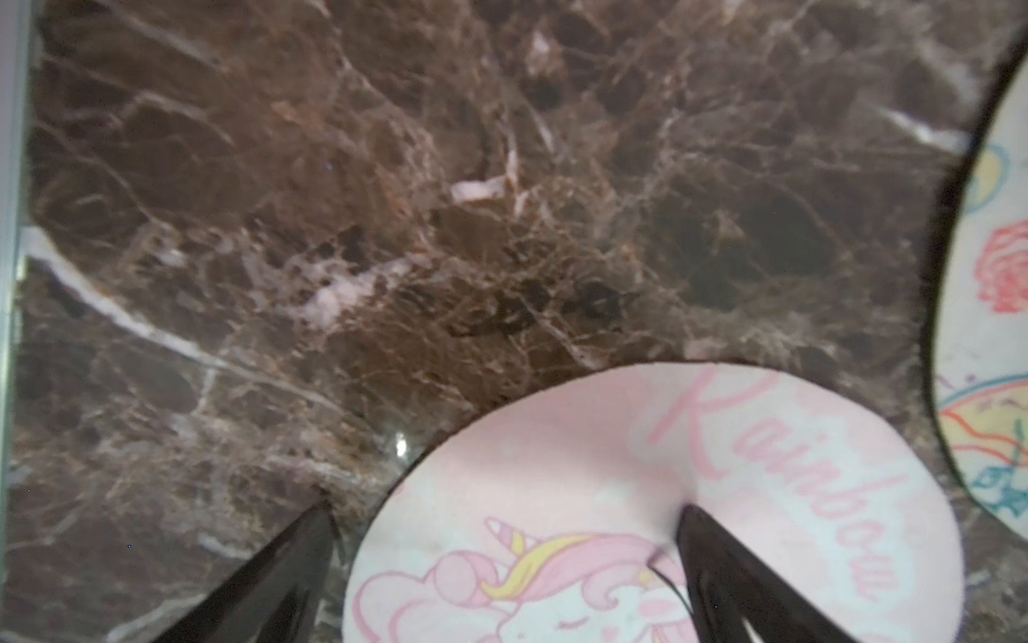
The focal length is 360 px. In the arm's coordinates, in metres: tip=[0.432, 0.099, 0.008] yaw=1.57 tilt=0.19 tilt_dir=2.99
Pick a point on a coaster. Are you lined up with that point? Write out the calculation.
Coaster: pixel (519, 543)
Spot straight below the gripper: (505, 524)
Error right in the picture: about 0.003 m
Error up in the picture: about -0.004 m
Picture right, in the arm's axes = (cos(yaw), sin(yaw)) = (cos(1.57), sin(1.57)) = (0.001, 1.000)
Picture up, in the arm's axes = (-sin(yaw), cos(yaw)) = (-1.000, 0.001)
Move = error right * picture right + error up * picture up = 0.003 * (0.001, 1.000) + (-0.004) * (-1.000, 0.001) = (0.004, 0.003) m
New position = tip + move = (0.432, 0.099) + (0.004, 0.003) = (0.436, 0.102) m
Length of the move = sqrt(0.004^2 + 0.003^2) = 0.005 m
Lined up (within 0.02 m)? 0.005 < 0.02, so yes
